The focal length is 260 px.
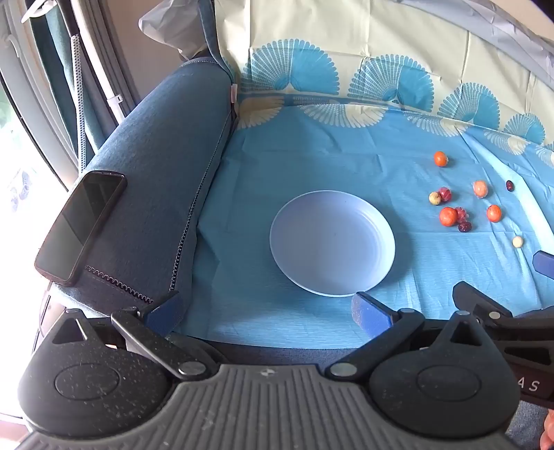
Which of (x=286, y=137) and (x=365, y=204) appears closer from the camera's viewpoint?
(x=365, y=204)

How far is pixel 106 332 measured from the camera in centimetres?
8.1

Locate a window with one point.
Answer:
(13,155)

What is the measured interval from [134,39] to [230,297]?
98.7 cm

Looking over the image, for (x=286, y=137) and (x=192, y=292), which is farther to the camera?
(x=286, y=137)

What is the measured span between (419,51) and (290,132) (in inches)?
17.80

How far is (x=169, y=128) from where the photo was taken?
15.71 inches

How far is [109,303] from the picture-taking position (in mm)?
236

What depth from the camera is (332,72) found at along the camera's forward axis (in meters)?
0.579

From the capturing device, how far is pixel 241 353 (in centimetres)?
31.9

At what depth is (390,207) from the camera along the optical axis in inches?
17.67

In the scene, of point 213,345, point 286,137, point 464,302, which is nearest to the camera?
point 464,302

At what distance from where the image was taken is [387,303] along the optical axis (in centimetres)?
34.3

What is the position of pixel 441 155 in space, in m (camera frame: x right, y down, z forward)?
(0.400, -0.175, 0.483)

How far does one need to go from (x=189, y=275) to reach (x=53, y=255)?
7.97 inches

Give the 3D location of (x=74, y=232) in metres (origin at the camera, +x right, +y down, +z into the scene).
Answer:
(-0.234, 0.002, 0.243)

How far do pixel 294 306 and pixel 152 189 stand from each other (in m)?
0.259

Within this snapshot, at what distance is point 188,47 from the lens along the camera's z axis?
23.01 inches
